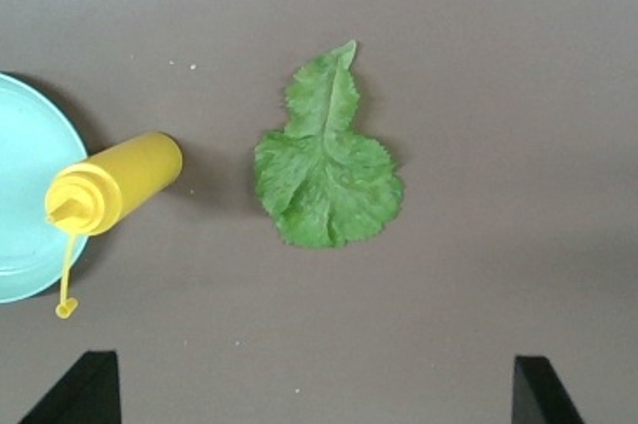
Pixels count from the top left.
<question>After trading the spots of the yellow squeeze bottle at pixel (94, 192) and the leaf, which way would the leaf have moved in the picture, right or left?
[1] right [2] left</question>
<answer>2</answer>
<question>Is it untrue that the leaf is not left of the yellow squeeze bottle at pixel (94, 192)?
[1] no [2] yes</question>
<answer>1</answer>
